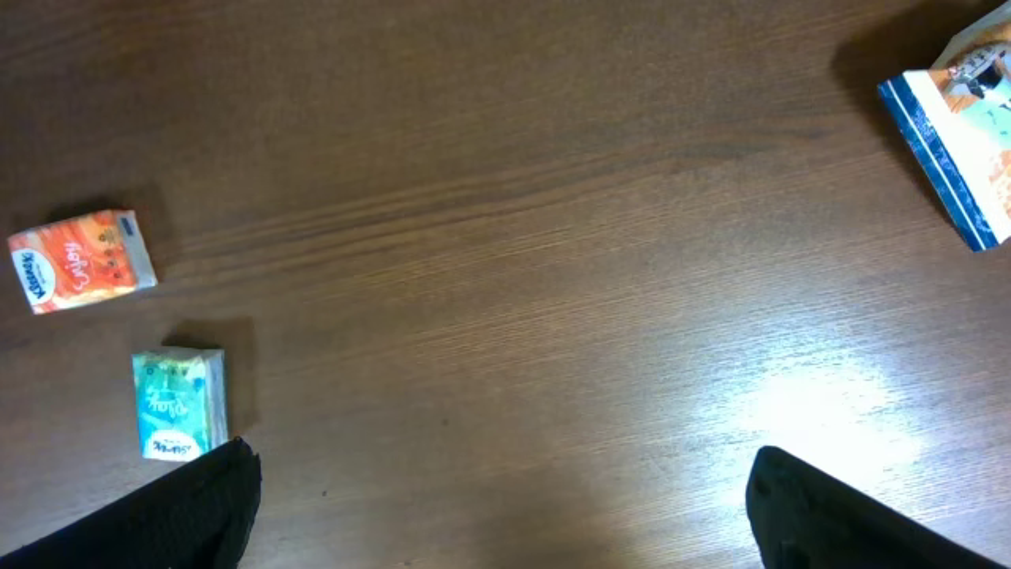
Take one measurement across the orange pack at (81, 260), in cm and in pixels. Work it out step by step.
Physical span: about 5.4 cm
Opposite edges: (71, 220), (92, 301)
Span in pixels = sqrt((92 - 71)^2 + (301 - 220)^2) = 84 px
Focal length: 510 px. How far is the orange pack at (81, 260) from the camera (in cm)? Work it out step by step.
Depth = focal length * physical span / span in pixels = 510 * 5.4 / 84 = 32.8 cm
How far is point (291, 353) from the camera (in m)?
0.36
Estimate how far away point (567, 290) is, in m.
0.35
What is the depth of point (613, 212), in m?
0.34
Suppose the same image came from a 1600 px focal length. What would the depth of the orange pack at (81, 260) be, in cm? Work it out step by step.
Depth = focal length * physical span / span in pixels = 1600 * 5.4 / 84 = 102.9 cm
